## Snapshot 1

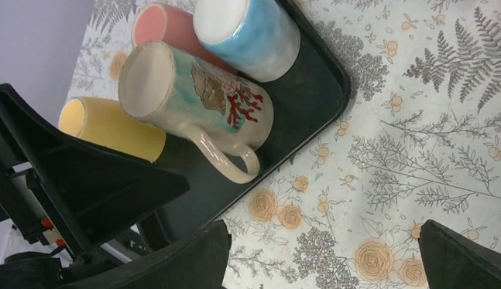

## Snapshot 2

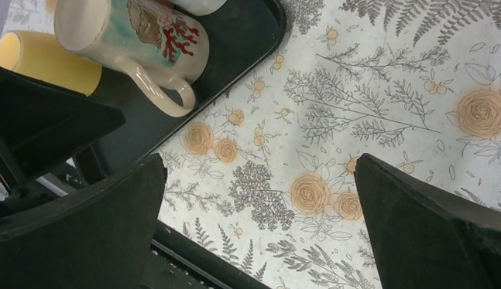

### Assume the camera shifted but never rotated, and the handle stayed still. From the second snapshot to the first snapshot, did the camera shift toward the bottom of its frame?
no

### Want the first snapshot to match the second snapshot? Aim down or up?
down

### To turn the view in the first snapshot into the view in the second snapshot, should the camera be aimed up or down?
down

